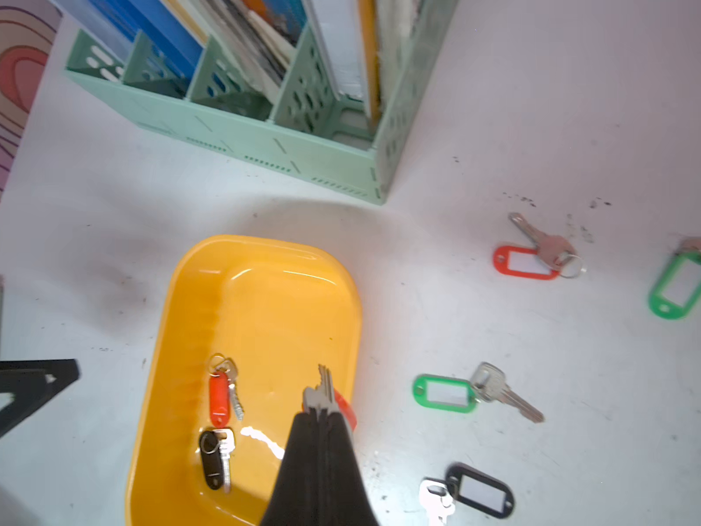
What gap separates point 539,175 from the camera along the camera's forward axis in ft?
0.849

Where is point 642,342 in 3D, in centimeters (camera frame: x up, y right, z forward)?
(-5.3, 20.8, 23.1)

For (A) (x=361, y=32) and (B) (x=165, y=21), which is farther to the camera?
(B) (x=165, y=21)

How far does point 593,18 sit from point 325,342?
0.346 metres

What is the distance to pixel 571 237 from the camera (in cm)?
24.8

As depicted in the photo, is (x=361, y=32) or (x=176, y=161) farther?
(x=176, y=161)

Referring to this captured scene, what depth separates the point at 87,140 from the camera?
362mm

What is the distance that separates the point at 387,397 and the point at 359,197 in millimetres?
168

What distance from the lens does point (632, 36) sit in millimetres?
261

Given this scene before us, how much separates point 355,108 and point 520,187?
0.535 ft

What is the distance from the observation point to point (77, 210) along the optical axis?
34.9 cm

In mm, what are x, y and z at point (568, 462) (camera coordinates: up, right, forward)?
(-135, 156, 229)

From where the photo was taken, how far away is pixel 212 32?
0.215 meters

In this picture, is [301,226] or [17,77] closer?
[301,226]

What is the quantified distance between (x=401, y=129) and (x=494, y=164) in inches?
3.43

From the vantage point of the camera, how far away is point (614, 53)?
0.261 m

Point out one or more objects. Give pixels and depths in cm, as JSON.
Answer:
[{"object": "yellow storage box", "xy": [283, 292], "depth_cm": 28.2}]

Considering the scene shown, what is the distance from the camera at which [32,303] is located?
1.128ft
